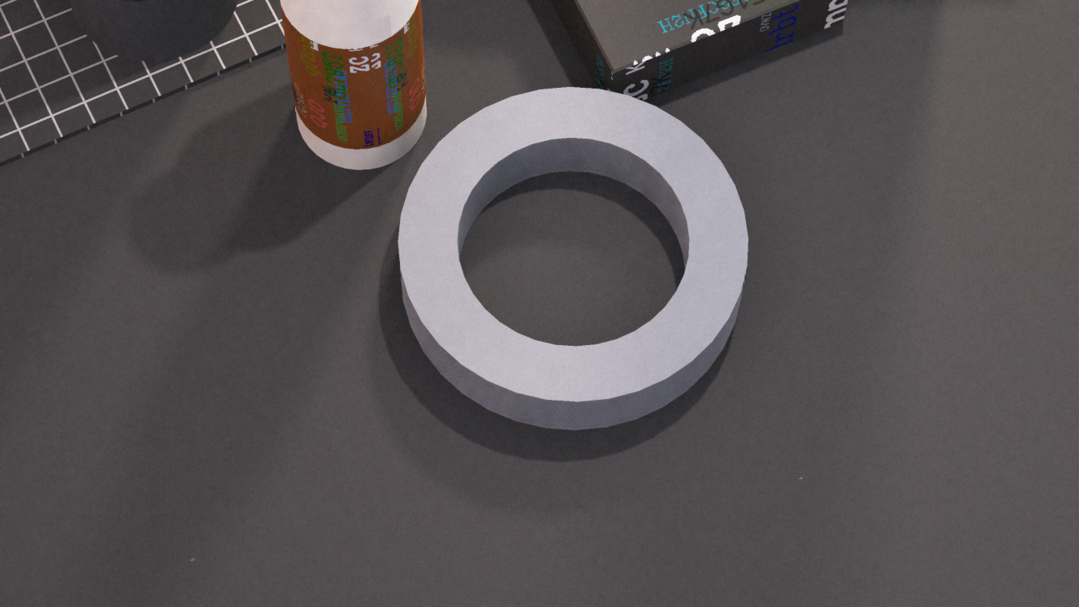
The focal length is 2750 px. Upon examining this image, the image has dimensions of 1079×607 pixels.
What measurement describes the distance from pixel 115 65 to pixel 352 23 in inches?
5.27

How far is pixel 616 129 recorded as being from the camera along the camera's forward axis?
3.007 feet

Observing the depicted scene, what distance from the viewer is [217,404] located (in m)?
0.90

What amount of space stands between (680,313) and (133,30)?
0.21 meters

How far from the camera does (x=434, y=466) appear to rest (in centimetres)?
89.1

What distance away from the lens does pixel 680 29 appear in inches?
36.48

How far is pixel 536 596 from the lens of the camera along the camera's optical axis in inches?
34.36

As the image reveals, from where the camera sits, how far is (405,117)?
3.006 feet

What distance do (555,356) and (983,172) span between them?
0.553 feet

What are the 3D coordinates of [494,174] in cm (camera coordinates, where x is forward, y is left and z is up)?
(91.6, 1.5, 4.3)

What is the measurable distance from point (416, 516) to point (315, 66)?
0.15 m

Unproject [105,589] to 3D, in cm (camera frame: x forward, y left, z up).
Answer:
(87.2, 13.8, -9.1)

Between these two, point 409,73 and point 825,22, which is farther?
point 825,22

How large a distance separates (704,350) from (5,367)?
230mm

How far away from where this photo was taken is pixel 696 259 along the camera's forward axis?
0.90 meters

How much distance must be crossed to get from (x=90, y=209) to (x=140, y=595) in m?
0.14

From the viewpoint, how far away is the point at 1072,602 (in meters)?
0.87

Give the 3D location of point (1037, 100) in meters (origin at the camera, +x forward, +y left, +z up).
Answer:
(0.950, -0.172, 0.070)

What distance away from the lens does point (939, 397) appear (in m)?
0.90
